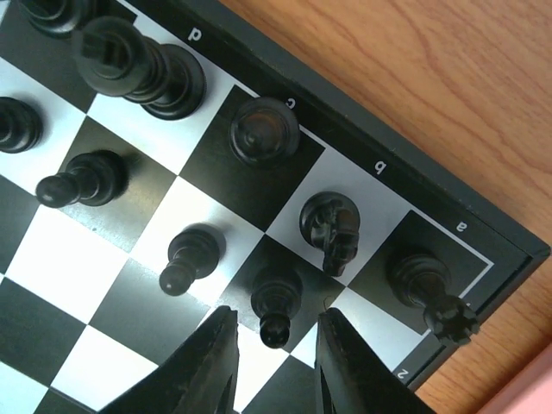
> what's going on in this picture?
an open black gripper is reaching over a chessboard with black chess pieces set up near one corner.
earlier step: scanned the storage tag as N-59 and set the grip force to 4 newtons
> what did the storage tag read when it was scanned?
the storage tag read N-59.
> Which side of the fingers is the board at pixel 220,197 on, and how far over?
left 0.018 m
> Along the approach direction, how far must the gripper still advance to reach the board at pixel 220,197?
about 0.022 m
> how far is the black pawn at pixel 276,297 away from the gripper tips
about 0.008 m
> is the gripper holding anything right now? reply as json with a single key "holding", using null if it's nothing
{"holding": null}
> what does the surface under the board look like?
it's an orange-brown surface with a wood grain pattern.
